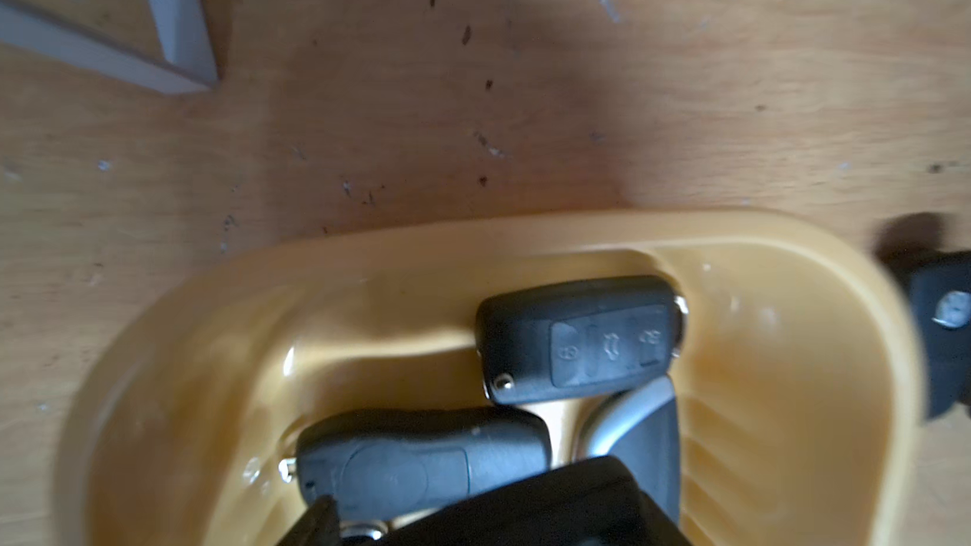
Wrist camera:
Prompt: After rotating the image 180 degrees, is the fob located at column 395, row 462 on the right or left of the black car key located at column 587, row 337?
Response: right

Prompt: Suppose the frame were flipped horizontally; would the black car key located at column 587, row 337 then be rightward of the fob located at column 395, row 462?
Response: no

